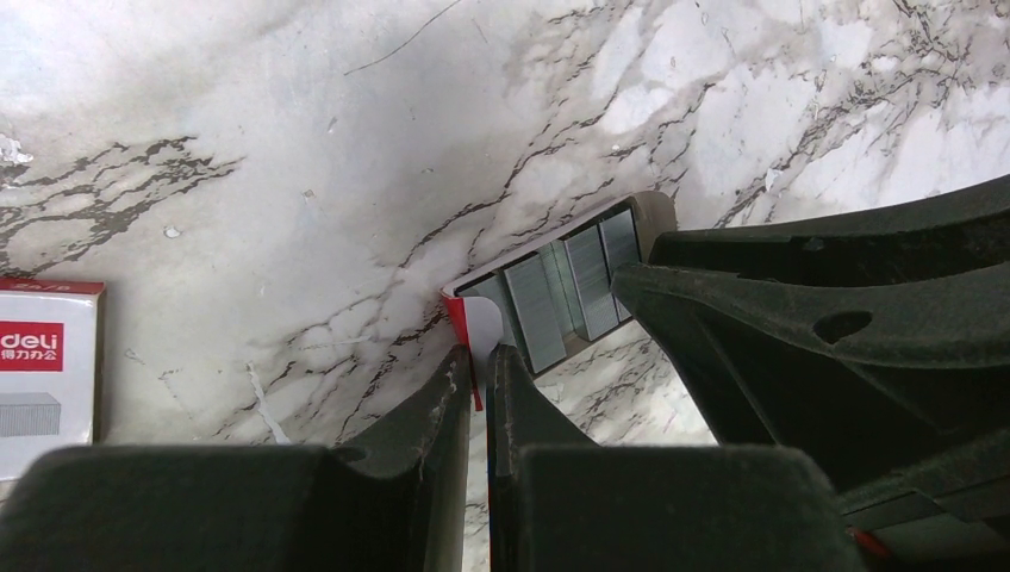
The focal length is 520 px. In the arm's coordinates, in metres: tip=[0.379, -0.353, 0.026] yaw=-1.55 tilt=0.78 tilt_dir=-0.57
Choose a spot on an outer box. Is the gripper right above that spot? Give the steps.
Outer box: pixel (50, 310)
Where the gripper would land: (471, 347)
Gap right in the picture ≈ -0.092 m
Gap up in the picture ≈ 0.028 m
Picture right, in the arm's axes = (cos(yaw), sin(yaw)) = (cos(-1.55), sin(-1.55)) = (0.021, -1.000)
Picture up, in the arm's axes = (-sin(yaw), cos(yaw)) = (1.000, 0.021)
Move = gap right × picture right + gap up × picture up = -0.092 × (0.021, -1.000) + 0.028 × (1.000, 0.021) = (0.026, 0.093) m
Goal = tip + move = (0.379, -0.353) + (0.026, 0.093) = (0.405, -0.260) m
Distance to move = √(0.026² + 0.093²) = 0.097 m
Lined up (within 0.02 m)? 0.097 ≥ 0.02, so no
